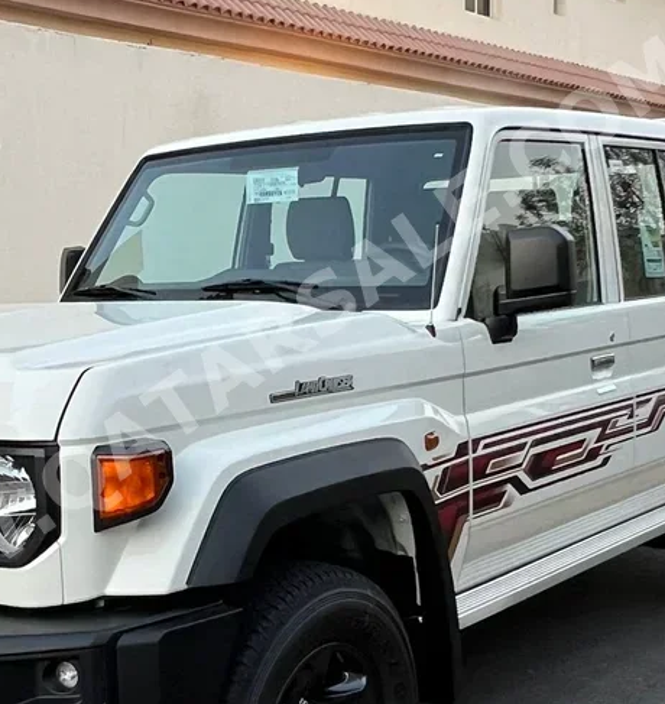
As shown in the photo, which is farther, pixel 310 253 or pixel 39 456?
pixel 310 253

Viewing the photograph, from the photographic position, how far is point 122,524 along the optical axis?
259 centimetres

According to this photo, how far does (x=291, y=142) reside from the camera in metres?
4.12

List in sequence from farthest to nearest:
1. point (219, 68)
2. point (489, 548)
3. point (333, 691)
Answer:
1. point (219, 68)
2. point (489, 548)
3. point (333, 691)

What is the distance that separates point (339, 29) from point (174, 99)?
18.1 ft

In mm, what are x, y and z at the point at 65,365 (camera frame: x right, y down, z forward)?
(-565, 28, 2665)

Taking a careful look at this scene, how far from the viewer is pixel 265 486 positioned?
9.06 ft

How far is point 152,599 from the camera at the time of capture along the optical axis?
2.62 m

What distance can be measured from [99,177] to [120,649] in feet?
29.3

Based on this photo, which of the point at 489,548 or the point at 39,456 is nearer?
the point at 39,456

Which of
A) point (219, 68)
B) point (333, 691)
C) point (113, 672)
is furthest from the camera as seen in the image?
point (219, 68)

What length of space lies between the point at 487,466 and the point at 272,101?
32.2ft

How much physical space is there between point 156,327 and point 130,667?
0.95 metres

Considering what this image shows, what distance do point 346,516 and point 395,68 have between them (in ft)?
50.8

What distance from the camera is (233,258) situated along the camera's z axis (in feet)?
12.9

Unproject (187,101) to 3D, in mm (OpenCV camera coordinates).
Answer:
(-1356, -2331, 11796)

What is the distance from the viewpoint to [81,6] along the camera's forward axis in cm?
1321

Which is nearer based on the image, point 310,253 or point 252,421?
point 252,421

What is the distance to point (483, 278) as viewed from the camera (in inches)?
144

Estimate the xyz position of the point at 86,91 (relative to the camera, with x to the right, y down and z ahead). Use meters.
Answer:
(-2.11, -2.23, 10.79)

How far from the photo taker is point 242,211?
408 cm

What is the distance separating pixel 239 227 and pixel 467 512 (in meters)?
1.19

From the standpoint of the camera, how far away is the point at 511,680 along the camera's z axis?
4478 millimetres
